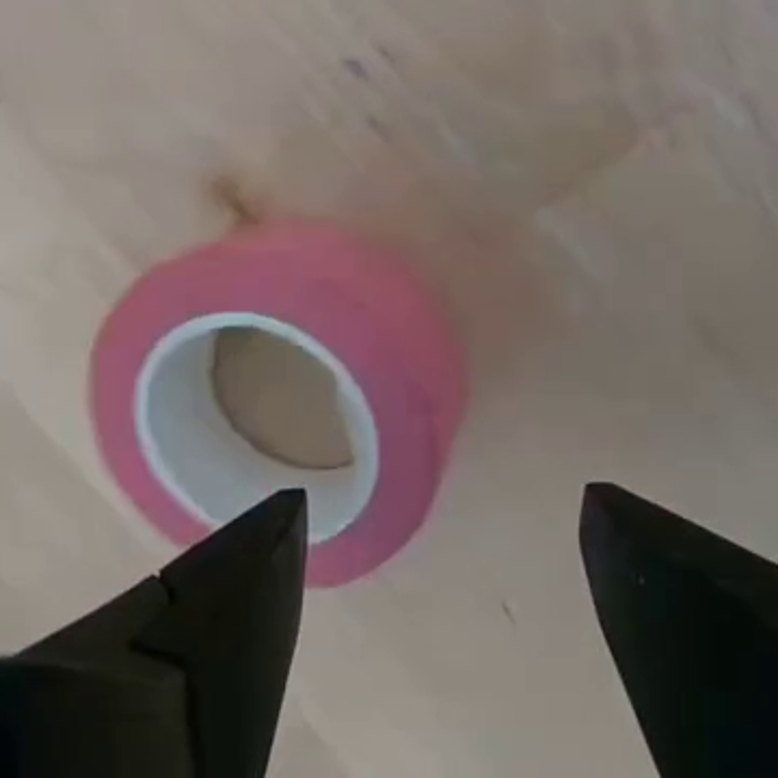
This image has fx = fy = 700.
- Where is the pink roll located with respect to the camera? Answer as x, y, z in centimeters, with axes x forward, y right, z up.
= (10.6, -1.2, 1.7)
